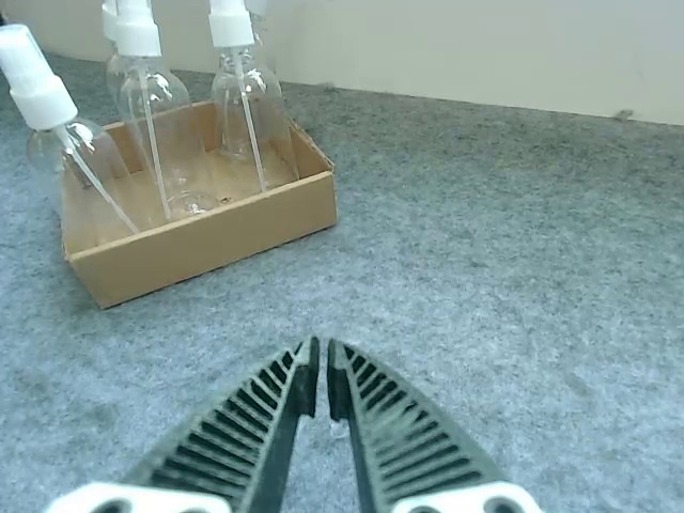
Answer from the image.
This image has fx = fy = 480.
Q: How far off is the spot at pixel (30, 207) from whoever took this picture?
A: 14.2 inches
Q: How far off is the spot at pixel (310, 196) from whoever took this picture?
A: 11.4 inches
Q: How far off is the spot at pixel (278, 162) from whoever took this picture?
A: 12.9 inches
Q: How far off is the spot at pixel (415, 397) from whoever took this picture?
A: 3.9 inches
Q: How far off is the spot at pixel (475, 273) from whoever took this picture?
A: 10.9 inches
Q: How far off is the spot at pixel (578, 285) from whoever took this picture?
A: 10.4 inches
